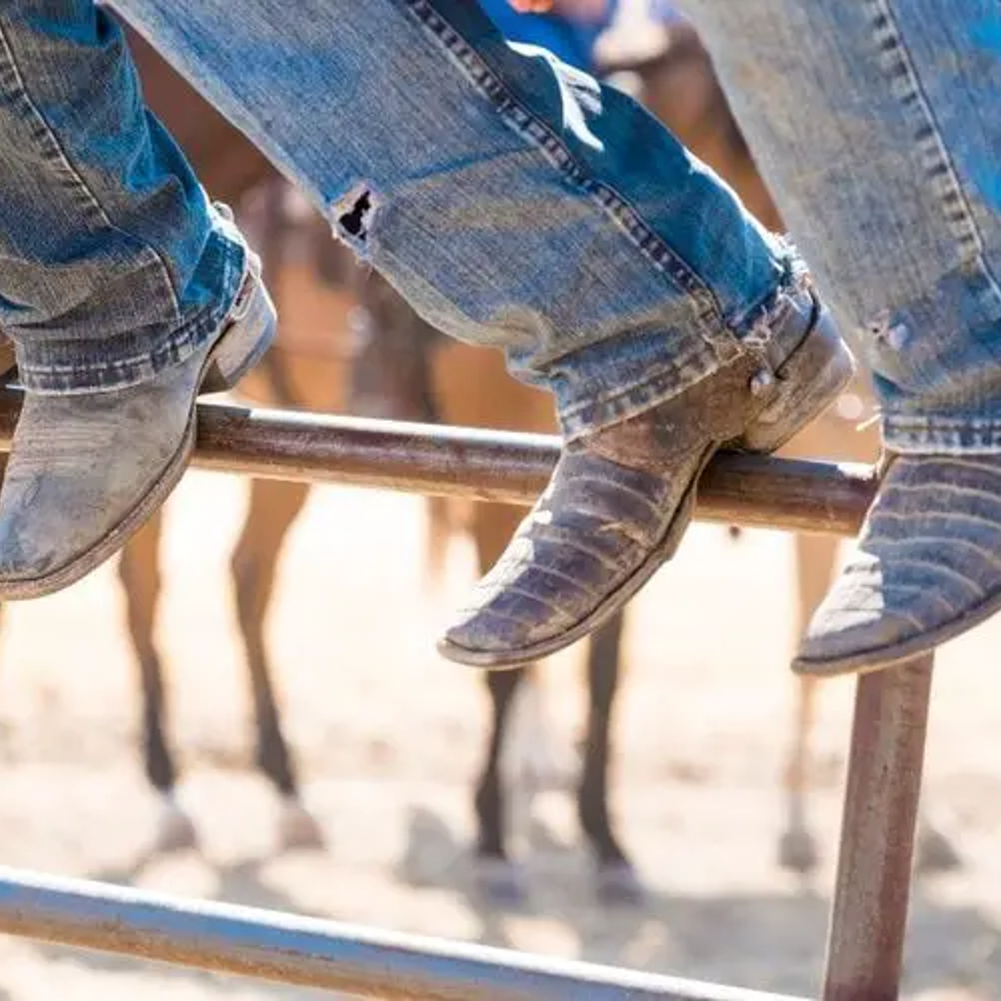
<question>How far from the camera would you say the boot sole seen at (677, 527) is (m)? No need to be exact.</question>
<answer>1.7</answer>
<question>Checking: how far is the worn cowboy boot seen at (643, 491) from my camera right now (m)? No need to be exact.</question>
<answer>1.7</answer>
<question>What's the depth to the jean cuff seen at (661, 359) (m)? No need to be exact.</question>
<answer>1.7</answer>
